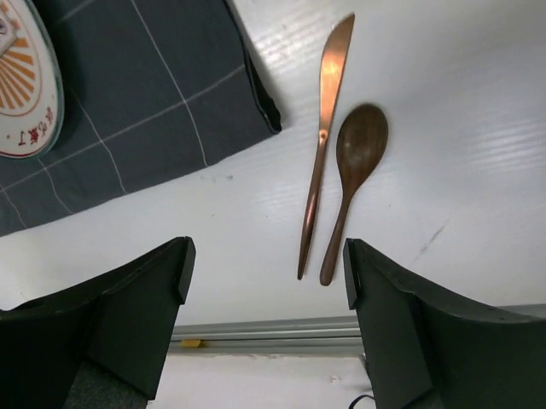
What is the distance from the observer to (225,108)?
0.789 feet

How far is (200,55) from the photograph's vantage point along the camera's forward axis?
0.230m

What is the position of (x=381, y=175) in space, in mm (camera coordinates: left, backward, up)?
(-72, -237, 18)

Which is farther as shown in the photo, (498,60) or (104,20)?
(104,20)

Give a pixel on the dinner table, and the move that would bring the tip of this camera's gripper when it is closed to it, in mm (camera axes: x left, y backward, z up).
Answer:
[470,128], offset (-122, -54, 64)

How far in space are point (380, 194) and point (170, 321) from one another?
0.565 feet

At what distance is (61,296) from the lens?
82 millimetres

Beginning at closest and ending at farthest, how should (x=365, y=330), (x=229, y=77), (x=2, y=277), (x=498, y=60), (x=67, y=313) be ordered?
(x=67, y=313), (x=365, y=330), (x=498, y=60), (x=229, y=77), (x=2, y=277)

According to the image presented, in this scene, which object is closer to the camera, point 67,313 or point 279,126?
point 67,313

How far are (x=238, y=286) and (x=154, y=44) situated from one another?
0.232m

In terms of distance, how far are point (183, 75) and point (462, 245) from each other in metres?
0.239

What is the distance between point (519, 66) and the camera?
7.09 inches

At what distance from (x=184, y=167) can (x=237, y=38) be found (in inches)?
4.39

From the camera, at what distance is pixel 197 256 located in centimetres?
34.2

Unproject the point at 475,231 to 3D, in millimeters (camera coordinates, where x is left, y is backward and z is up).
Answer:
(-138, -236, -21)

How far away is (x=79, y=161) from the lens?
317mm

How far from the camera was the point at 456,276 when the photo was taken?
259 mm

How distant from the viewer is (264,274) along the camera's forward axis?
0.325 metres
